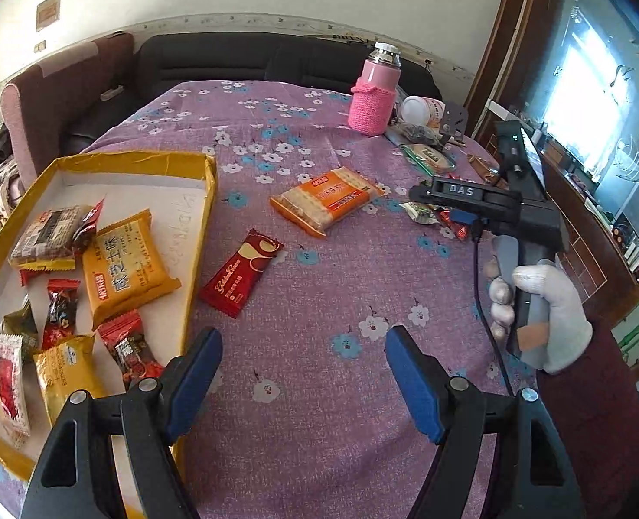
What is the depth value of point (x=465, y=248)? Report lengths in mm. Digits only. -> 320
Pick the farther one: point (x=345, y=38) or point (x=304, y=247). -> point (x=345, y=38)
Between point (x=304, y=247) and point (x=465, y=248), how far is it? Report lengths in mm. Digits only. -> 219
